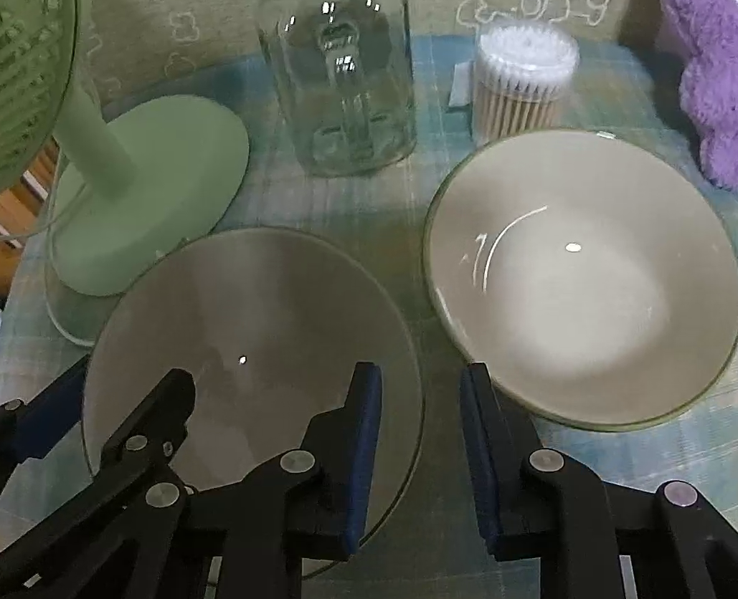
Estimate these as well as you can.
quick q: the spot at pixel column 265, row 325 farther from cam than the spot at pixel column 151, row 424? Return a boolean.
true
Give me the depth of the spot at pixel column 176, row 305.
The camera is 6.2 inches from the spot at pixel column 176, row 305.
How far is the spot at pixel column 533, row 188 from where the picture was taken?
I'd say 6.7 inches.
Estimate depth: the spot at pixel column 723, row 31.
I'd estimate 6.5 inches.
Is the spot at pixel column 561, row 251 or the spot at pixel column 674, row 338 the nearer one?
The spot at pixel column 674, row 338, I think.
